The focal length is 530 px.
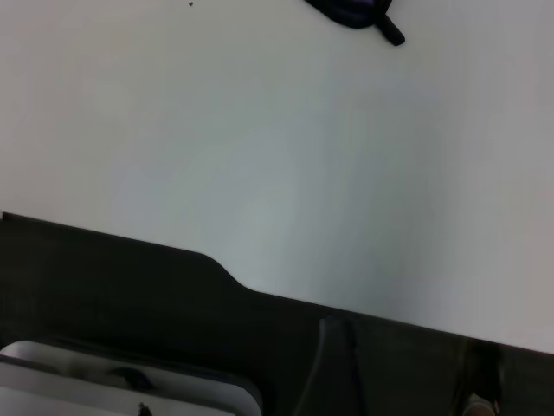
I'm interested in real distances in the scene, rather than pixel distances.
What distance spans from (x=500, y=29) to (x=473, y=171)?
0.479 ft

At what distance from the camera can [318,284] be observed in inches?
20.20

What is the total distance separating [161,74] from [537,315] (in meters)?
0.436

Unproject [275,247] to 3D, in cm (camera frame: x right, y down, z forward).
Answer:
(0.3, 3.4, 51.7)

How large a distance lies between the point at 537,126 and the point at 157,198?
38.2cm

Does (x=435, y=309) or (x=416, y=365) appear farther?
(x=416, y=365)

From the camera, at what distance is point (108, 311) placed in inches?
51.61

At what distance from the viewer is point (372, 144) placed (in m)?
0.525

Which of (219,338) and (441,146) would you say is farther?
(219,338)

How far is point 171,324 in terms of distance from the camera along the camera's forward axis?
1.305m

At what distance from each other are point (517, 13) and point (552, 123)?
117 millimetres

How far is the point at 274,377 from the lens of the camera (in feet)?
4.242

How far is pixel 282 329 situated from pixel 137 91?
882 mm

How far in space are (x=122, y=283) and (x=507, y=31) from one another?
1051mm

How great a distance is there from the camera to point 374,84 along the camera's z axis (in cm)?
53.0

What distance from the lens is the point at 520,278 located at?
51.3 cm

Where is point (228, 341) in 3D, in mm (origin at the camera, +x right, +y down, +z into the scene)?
(-109, 317, 1299)

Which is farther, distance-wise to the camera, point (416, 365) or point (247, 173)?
point (416, 365)

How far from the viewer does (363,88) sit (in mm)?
529

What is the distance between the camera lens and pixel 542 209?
51.9 centimetres

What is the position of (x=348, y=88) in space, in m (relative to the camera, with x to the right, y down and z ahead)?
(0.076, -0.124, 0.530)
